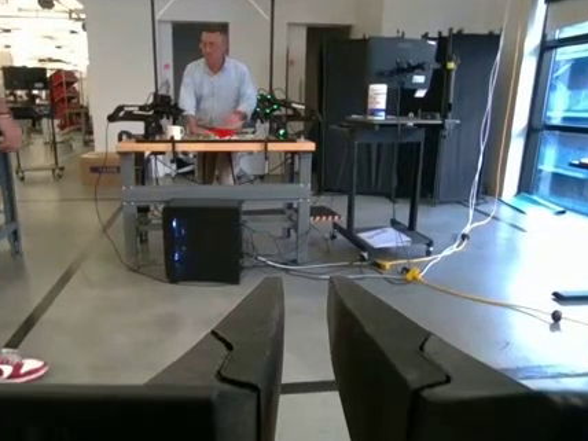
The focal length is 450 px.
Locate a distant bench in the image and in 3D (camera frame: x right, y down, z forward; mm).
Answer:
(219, 146), at (-432, -424, 2514)

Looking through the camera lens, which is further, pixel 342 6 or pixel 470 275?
pixel 342 6

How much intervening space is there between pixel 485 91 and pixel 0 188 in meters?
4.048

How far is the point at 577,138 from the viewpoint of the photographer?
13.827 ft

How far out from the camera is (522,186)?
4796 mm

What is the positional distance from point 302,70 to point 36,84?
2964mm

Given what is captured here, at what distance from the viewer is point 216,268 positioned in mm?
2664

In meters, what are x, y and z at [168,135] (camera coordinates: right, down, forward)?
(-0.745, -0.503, 2.564)

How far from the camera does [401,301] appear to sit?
2.517 metres

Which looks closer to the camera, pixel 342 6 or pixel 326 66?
pixel 326 66

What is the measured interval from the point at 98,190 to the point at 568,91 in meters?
4.926

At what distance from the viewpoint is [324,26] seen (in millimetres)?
4982

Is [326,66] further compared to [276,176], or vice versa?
[326,66]

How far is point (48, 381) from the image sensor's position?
5.559ft

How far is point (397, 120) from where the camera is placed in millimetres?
2848

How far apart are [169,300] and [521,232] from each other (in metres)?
2.974

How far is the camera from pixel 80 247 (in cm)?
318.4

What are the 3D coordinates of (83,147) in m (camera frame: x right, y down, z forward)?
(-2.495, -0.861, 5.037)
